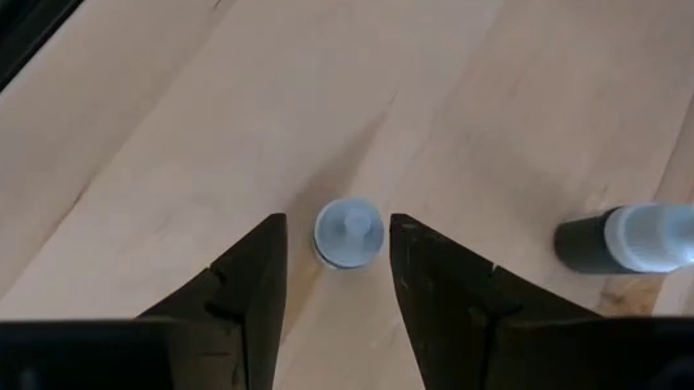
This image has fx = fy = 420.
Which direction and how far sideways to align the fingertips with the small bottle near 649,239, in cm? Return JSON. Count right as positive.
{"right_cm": 7.6}
